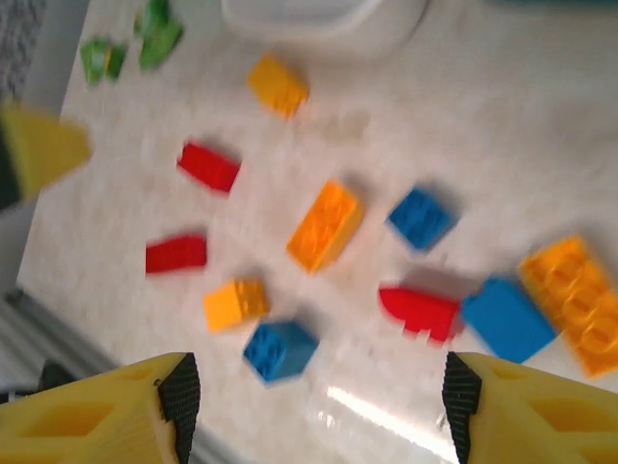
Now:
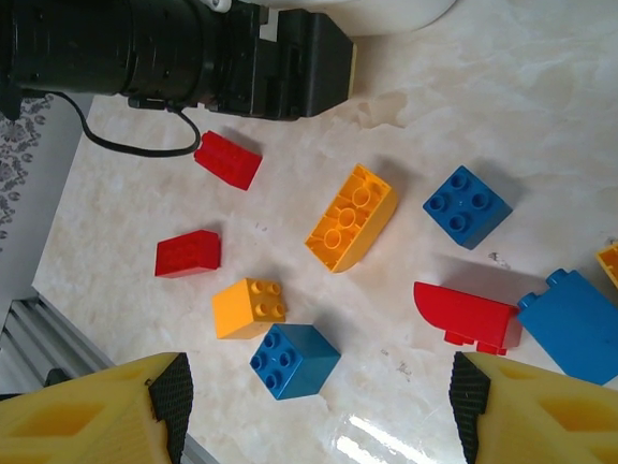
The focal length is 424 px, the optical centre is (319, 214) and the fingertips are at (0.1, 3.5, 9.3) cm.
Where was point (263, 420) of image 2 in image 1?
[253, 399]
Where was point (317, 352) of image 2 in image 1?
[298, 342]
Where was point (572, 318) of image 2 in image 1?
[500, 315]
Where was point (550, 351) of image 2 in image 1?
[487, 340]
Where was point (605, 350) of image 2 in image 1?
[523, 338]
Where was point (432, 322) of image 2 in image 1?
[394, 316]
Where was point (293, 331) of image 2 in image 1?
[278, 327]
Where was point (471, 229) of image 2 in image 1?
[425, 239]
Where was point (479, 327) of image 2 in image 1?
[430, 320]
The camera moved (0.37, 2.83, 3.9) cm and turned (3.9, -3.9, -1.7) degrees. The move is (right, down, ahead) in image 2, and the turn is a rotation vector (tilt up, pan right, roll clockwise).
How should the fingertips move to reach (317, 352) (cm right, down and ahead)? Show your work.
Same point in image 1: (298, 342)
Lens distortion: small
Corrected for the turn = (298, 342) rotated by (-3.9, 3.9, 1.7) degrees = (322, 374)
Shift in y = 374 − 352 = 22 px
Pixels from centre = 374 − 214 = 160 px
Depth = (focal length × move down − pixels from centre × move ahead) / shift = (424 × 2.83 − 160 × 3.9) / 22 = (1199.92 − 624) / 22 = 575.92 / 22 = 26.2 cm
Right of the camera = (x − centre x) × depth / focal length = (317 − 319) × 26.2 / 424 = -0.1 cm
Down from the camera = (y − centre y) × depth / focal length = (352 − 214) × 26.2 / 424 = 8.5 cm
Offset = (right, down, depth) − fingertips = (-0.1, 8.5, 26.2) − (0.1, 3.5, 9.3) = (-0.2, 5.0, 16.9) cm
Is that point where the fingertips would close? no
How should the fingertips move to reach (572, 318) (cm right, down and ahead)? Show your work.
Same point in image 1: (500, 315)
Lens distortion: small
Corrected for the turn = (500, 315) rotated by (-3.9, 3.9, 1.7) degrees = (535, 356)
Shift in y = 356 − 318 = 38 px
Pixels from centre = 356 − 214 = 142 px
Depth = (focal length × move down − pixels from centre × move ahead) / shift = (424 × 2.83 − 142 × 3.9) / 38 = (1199.92 − 553.8) / 38 = 646.12 / 38 = 17.0 cm
Right of the camera ≈ 10.3 cm
Down from the camera ≈ 4.2 cm
Offset = (right, down, depth) − fingertips = (10.3, 4.2, 17.0) − (0.1, 3.5, 9.3) = (10.2, 0.7, 7.7) cm
Is that point where the fingertips would close? no
